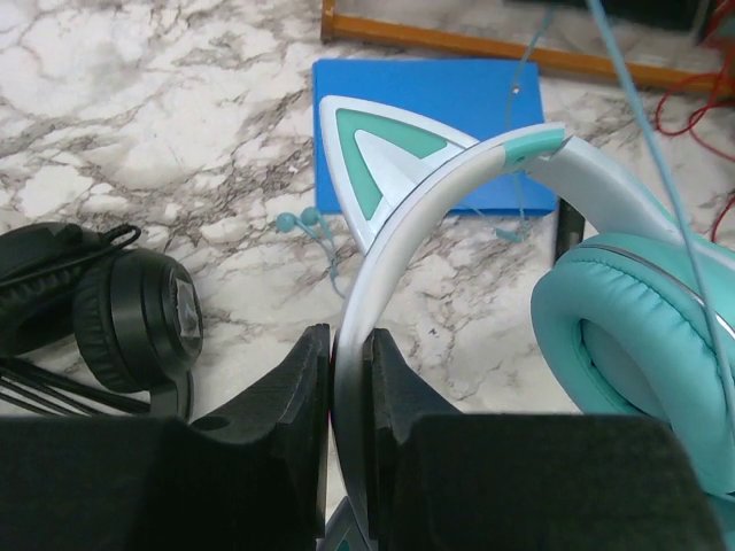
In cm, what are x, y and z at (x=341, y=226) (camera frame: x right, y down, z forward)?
(-2.7, -5.0, 41.1)

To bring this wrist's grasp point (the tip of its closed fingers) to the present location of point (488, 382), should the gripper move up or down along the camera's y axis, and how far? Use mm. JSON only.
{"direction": "down", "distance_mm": 72}

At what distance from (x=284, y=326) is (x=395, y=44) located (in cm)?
30.4

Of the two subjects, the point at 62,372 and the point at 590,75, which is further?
the point at 590,75

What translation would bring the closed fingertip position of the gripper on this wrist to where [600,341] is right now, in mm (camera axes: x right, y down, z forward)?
(88, 3, 9)

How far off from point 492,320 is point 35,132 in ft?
1.430

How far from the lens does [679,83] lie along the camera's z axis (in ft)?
1.593

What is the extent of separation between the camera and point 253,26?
0.443m

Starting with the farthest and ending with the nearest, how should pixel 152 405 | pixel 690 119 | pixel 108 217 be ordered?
pixel 690 119, pixel 108 217, pixel 152 405

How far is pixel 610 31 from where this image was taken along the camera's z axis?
0.448 metres

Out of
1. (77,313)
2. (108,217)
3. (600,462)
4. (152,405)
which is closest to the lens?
(600,462)

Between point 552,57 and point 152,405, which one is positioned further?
point 552,57

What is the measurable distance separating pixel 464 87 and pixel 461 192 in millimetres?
349

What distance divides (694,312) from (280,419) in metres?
0.121

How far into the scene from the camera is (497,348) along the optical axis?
0.409 meters

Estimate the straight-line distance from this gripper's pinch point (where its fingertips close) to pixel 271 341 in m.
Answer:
0.244

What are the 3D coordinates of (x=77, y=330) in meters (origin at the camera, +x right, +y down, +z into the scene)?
(-0.176, 0.029, 0.267)

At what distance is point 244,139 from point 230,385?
0.221m

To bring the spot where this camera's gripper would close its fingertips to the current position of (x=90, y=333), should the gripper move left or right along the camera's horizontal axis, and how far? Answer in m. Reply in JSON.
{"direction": "left", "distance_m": 0.161}

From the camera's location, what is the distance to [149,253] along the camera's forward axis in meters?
0.306

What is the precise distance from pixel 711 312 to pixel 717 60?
582 mm

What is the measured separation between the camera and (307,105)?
0.433 m

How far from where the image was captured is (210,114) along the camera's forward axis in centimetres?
41.5

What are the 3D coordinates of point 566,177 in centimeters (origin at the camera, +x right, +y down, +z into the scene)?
(7.0, -3.7, 16.2)

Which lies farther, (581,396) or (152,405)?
(152,405)

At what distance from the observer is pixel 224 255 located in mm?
388

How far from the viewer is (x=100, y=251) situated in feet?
0.951
